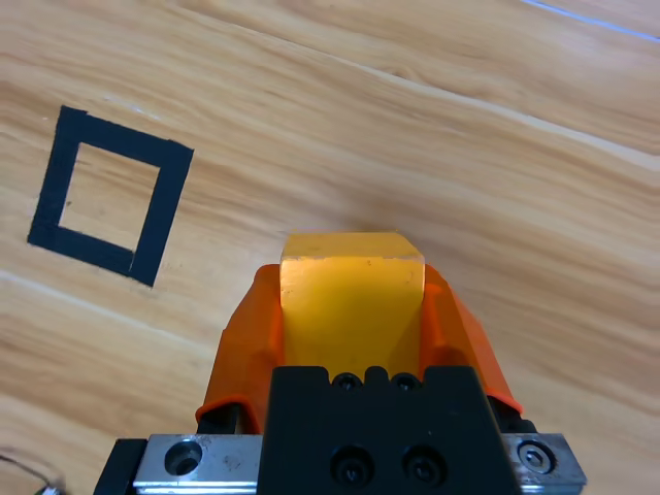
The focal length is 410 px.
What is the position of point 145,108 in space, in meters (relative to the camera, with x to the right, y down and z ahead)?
(-0.128, -0.102, 0.278)

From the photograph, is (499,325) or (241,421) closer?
(241,421)

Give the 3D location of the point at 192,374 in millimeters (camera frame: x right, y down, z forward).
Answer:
(-100, 86, 292)

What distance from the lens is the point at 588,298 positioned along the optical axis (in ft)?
0.860

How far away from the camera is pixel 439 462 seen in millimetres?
66

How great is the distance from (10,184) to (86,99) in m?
0.085

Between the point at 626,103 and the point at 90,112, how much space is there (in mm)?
355

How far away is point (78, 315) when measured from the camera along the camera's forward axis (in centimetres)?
29.6

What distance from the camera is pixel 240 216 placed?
279mm

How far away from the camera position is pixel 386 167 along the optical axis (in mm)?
267

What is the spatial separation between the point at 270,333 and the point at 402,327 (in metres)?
0.043

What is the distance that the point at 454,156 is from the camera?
0.858 ft

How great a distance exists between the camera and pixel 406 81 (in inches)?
10.24

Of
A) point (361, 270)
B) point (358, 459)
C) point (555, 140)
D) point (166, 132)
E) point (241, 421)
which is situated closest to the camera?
point (358, 459)

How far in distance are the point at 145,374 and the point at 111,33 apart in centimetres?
24.2

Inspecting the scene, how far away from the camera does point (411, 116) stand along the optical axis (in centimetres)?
26.2

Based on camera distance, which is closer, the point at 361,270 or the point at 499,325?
the point at 361,270

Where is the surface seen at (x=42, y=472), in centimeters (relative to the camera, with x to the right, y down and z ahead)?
(-22.2, 16.7, 30.9)

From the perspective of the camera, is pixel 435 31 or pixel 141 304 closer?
pixel 435 31

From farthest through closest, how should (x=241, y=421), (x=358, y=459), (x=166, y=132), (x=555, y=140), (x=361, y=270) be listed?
(x=166, y=132), (x=555, y=140), (x=361, y=270), (x=241, y=421), (x=358, y=459)

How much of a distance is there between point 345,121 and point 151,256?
0.543ft

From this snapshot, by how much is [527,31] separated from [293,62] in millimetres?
149

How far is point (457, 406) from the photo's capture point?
2.95 inches
